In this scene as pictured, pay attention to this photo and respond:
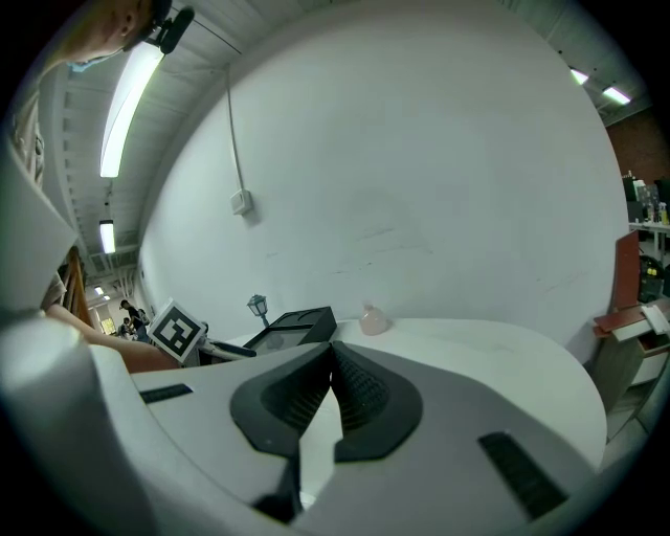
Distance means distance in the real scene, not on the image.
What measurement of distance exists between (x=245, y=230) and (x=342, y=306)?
1.771ft

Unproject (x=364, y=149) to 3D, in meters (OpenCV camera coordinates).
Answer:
(0.085, -0.374, 0.434)

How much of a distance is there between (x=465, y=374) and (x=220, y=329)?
1265 millimetres

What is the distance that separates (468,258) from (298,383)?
540 millimetres

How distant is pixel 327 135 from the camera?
45.8cm

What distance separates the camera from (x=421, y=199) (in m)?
0.416

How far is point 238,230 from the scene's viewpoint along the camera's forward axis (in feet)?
2.171

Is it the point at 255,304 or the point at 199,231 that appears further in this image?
the point at 199,231

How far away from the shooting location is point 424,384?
5.4cm

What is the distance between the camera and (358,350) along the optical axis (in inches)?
3.62

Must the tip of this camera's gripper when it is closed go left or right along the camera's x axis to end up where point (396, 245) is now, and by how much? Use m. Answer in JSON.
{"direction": "right", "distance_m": 0.186}

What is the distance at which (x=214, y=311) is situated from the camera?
34.41 inches

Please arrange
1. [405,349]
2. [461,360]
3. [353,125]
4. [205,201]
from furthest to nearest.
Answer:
[205,201], [353,125], [405,349], [461,360]

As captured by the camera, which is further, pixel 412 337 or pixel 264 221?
pixel 264 221

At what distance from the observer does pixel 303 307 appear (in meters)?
0.620

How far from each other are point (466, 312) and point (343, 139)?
704mm

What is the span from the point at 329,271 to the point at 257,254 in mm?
345

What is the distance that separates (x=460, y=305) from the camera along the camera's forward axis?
1.415 ft

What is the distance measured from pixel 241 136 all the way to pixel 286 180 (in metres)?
0.410

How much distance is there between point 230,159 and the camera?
609mm

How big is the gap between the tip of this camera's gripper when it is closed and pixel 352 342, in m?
0.356

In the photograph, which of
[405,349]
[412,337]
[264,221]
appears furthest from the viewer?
[264,221]

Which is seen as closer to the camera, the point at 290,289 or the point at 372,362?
the point at 372,362

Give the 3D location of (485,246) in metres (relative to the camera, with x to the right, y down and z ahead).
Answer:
(0.448, -0.059, 0.377)

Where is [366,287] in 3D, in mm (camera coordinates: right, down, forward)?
(97, 72, 522)

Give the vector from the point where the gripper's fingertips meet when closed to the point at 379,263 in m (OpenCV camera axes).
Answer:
(0.139, -0.062, 0.387)

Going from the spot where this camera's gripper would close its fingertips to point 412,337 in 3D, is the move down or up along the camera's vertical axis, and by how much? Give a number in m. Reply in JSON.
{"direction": "down", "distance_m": 0.125}
